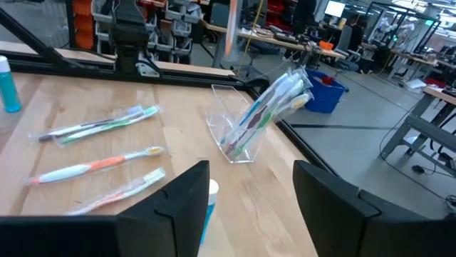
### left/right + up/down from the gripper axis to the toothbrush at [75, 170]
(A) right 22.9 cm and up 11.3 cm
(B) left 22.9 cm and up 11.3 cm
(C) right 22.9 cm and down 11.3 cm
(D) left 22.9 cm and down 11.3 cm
D

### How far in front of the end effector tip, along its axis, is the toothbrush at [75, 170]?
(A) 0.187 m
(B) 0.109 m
A

